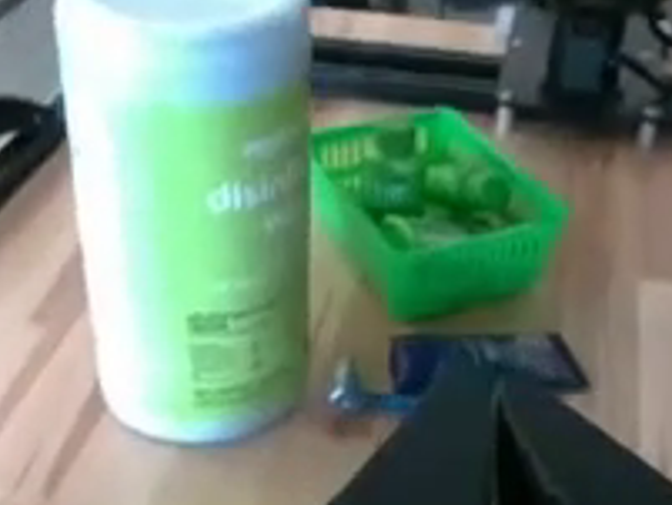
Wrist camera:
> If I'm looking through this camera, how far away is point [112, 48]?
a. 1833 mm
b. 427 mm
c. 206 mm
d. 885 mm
b
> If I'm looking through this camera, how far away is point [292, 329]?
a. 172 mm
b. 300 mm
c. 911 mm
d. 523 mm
d
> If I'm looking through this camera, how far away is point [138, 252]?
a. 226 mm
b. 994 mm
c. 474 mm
c
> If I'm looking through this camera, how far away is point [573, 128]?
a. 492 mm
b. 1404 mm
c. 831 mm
c
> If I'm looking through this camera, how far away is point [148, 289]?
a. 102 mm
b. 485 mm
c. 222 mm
b
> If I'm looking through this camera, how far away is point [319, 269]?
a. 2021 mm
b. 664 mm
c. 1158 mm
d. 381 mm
b
